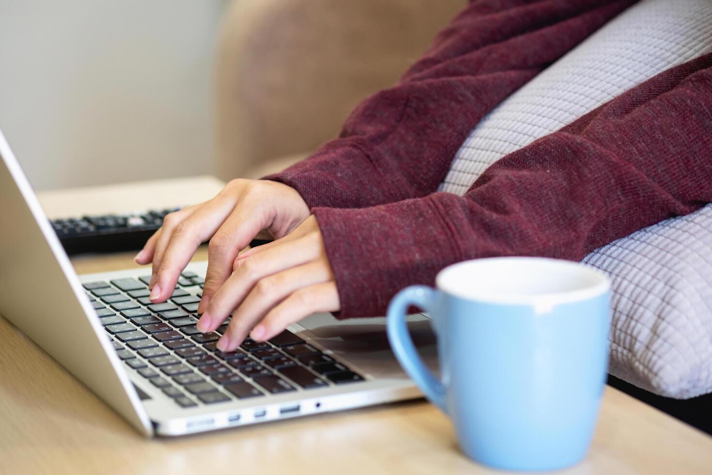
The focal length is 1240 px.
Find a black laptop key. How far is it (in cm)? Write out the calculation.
Pixel: (302, 376)
Edge pixels: (280, 368), (327, 385)
Size in pixels = sqrt((327 - 280)^2 + (385 - 368)^2) = 50 px
Real size: about 2.8 cm
Distance from the camera = focal length * real size / size in pixels = 1240 * 2.8 / 50 = 69.4 cm
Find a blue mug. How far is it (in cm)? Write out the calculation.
Pixel: (513, 357)
Edge pixels: (460, 263), (573, 462)
Size in pixels = sqrt((573 - 460)^2 + (462 - 263)^2) = 229 px
Real size: about 11.2 cm
Distance from the camera = focal length * real size / size in pixels = 1240 * 11.2 / 229 = 60.6 cm
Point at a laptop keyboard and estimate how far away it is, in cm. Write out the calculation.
Pixel: (197, 353)
Edge pixels: (95, 309), (362, 380)
Size in pixels = sqrt((362 - 95)^2 + (380 - 309)^2) = 276 px
Real size: about 16.4 cm
Distance from the camera = focal length * real size / size in pixels = 1240 * 16.4 / 276 = 73.7 cm
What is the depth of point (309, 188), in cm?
91.9
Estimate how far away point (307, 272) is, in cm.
72.1
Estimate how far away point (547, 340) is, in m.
0.593
